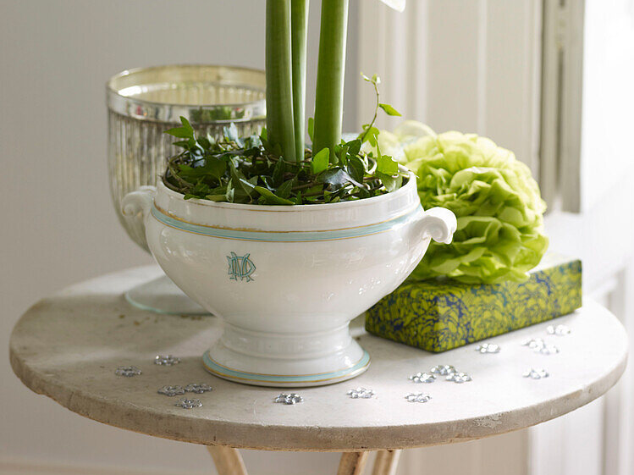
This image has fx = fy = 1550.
For my lab report, what is the width of the mercury glass vase? Tell me briefly. Answer: Around 0.5 ft across.
Compare the depth of the white ceramic tureen and the mercury glass vase; which is closer to the camera? Tell me briefly. Answer: Should be the white ceramic tureen.
I need to know which is larger in reality, the green patterned gift box or the mercury glass vase. Tell me briefly. Answer: I'd go with the mercury glass vase.
How long is the tureen pedestal foot near (287, 357) from one end to the other? Tell me briefly. Answer: 0.5 ft.
